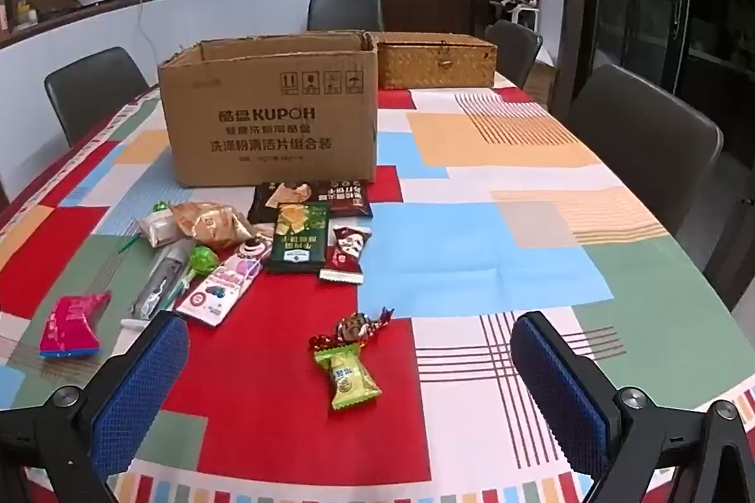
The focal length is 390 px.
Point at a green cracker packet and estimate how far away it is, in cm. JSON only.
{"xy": [300, 231], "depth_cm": 34.3}
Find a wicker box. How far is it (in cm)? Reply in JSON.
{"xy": [413, 59], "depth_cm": 72.2}
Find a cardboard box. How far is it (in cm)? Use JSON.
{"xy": [272, 108], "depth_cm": 38.5}
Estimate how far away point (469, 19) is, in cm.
239.4
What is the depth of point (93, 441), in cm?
5.3
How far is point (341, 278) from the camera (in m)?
0.308
